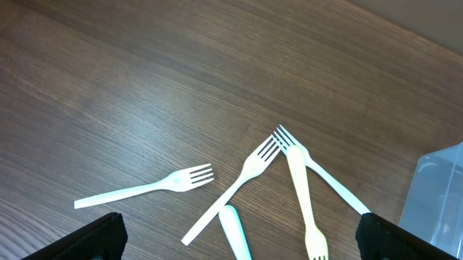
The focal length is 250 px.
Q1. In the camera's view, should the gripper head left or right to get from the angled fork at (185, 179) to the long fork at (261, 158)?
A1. right

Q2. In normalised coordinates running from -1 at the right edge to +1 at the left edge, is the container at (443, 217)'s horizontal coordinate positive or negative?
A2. negative

